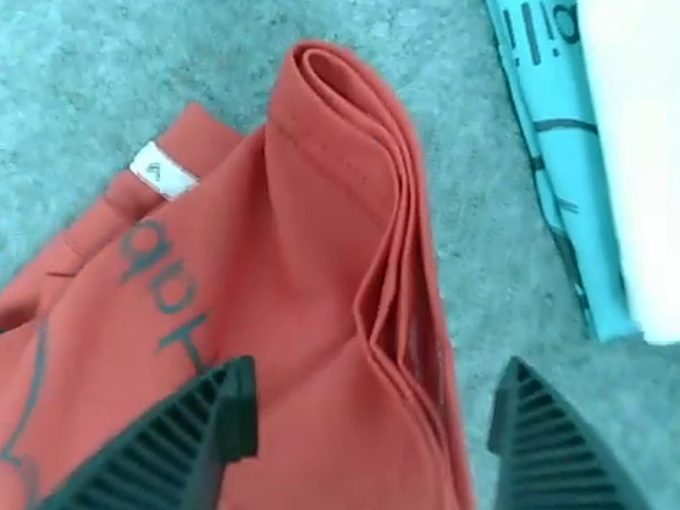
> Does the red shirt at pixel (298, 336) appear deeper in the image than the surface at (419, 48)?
No.
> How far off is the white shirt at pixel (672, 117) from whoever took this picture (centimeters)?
Roughly 18.1 cm.
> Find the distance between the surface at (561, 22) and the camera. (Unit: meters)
Roughly 0.193 m.
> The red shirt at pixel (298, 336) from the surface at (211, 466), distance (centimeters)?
Roughly 6.3 cm.
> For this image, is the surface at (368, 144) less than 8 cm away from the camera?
No.
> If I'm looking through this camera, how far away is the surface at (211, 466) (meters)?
Roughly 0.103 m.
